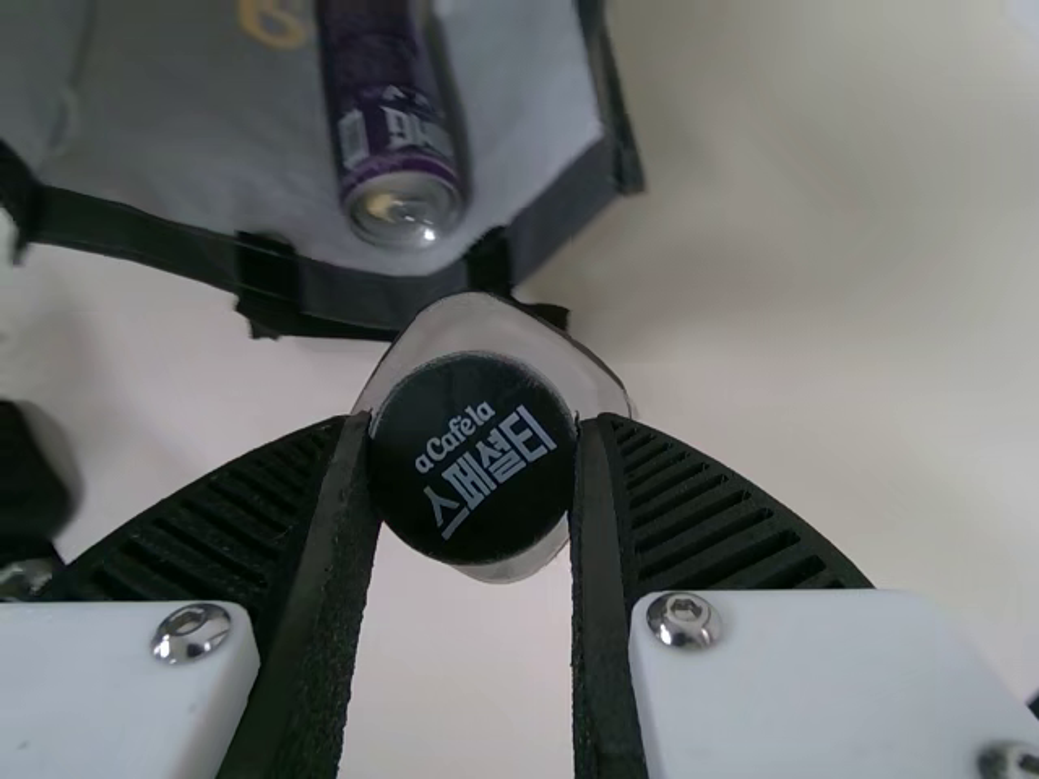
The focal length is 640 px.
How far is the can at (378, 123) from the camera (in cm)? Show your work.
Real size ≈ 5.4 cm
Edges: (331, 129), (444, 115)
Size in pixels = √((444 − 331)² + (129 − 115)²) = 114 px
Distance = focal length × real size ÷ size in pixels = 640 × 5.4 ÷ 114 = 30.3 cm
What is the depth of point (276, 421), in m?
0.35
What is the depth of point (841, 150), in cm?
35.5
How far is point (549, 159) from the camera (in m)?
0.27
